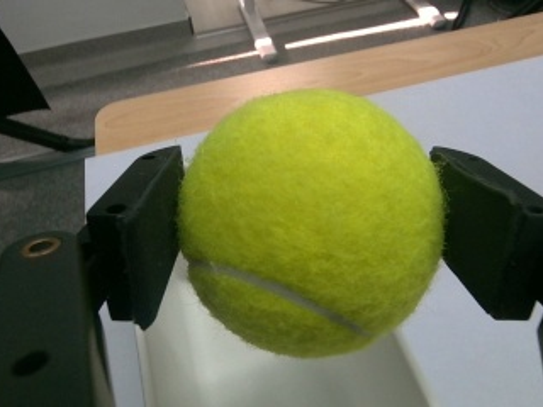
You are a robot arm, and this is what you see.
1. What's the range from the camera to point 533,102?
0.34 metres or so.
2. Does point 143,105 lie beyond 0.2 metres of the camera? Answer yes or no.
yes
3. How far from the camera would you say point 253,70 is?
I'd say 1.48 metres.
4. What distance separates point 150,31 from the camera?
That's 1.59 metres.
5. Say how far point 39,38 is from point 143,105.
Roughly 1.49 metres.
6. Tell me if point 55,82 is beyond 0.8 metres from the camera. Answer yes or no.
yes
7. Can you tell how far point 39,38 is from the camera?
Looks like 1.51 metres.
8. Tell me the distance from the camera to point 250,348.
Depth: 0.22 metres.
